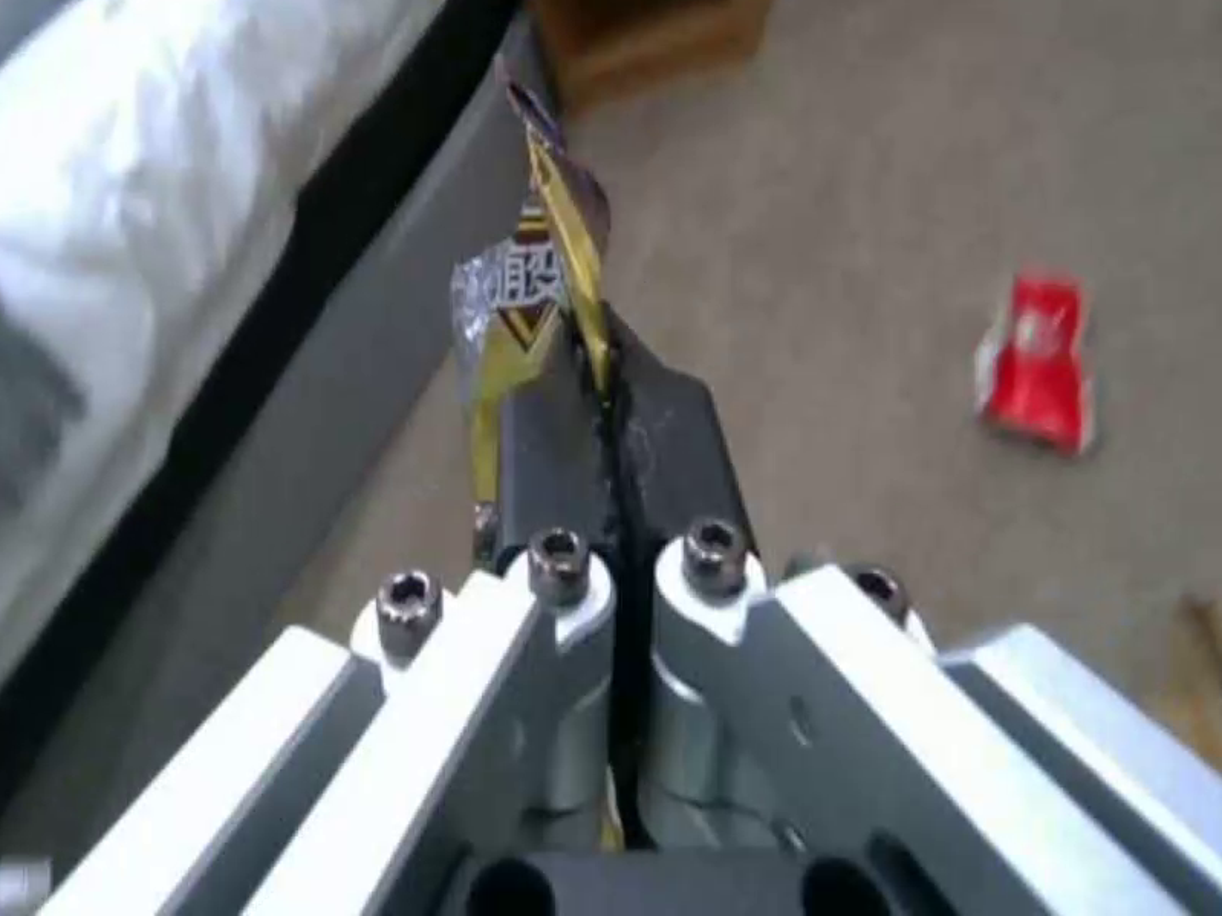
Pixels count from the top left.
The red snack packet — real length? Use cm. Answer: 14.5
